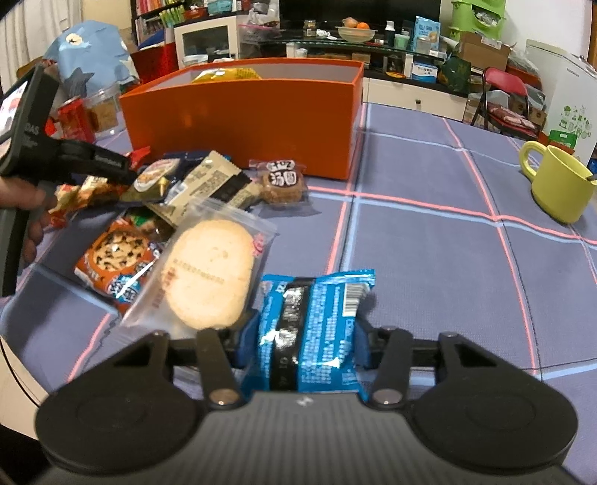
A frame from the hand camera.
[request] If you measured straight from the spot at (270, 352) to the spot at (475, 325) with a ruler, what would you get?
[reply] Approx. 14.0 cm
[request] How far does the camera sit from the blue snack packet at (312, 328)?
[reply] Approx. 12.3 cm
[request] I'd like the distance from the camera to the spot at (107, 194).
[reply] Approx. 24.0 cm
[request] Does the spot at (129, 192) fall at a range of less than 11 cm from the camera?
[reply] No
